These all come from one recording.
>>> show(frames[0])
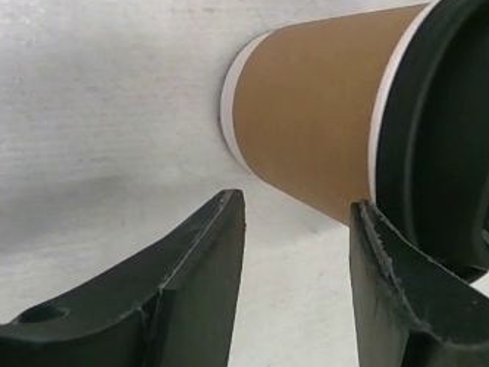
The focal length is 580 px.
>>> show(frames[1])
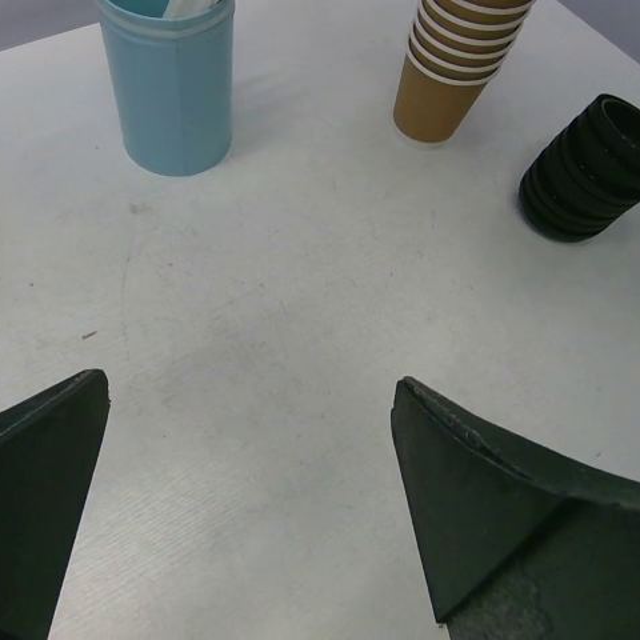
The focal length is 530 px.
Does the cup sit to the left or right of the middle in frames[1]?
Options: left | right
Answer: left
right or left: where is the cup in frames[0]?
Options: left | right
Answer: right
